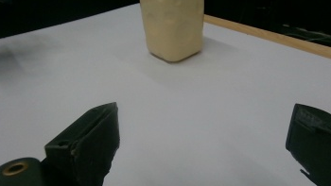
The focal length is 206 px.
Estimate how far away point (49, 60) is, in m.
0.380
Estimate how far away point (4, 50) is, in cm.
42.1
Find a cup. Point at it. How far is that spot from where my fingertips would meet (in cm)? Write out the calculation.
Where the fingertips would meet: at (198, 116), depth ≈ 11.2 cm
Cup: at (171, 24), depth ≈ 30.0 cm
Forward = object depth - fingertip depth = 30.0 - 11.2 = 18.8 cm
Right of the fingertips ≈ -2.4 cm
Down from the fingertips ≈ -12.4 cm
Distance = √(forward² + right² + down²) = √(18.8² + (-2.4)² + (-12.4)²) = 22.6 cm
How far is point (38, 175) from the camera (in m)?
0.055
